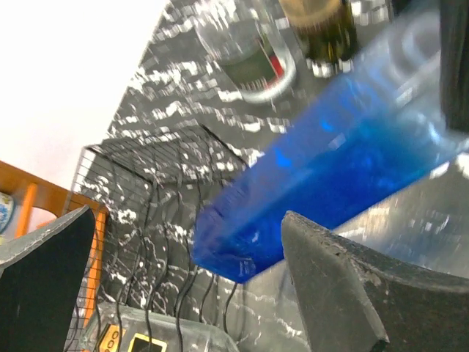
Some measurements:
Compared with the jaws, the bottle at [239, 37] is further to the right in the image.
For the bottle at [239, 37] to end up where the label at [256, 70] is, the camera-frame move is 0.03 m right, 0.03 m down and 0.04 m forward.
